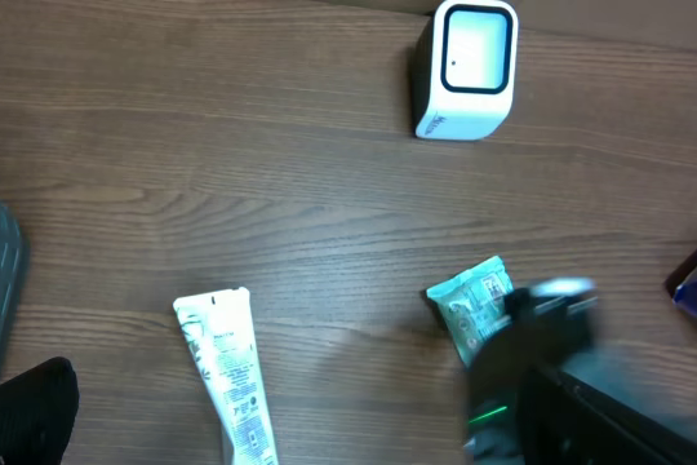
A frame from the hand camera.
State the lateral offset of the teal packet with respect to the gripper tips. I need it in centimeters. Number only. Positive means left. -17.6
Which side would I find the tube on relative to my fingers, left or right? left
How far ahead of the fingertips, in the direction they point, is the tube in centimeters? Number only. 24.5
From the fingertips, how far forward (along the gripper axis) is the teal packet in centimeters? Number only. 27.5
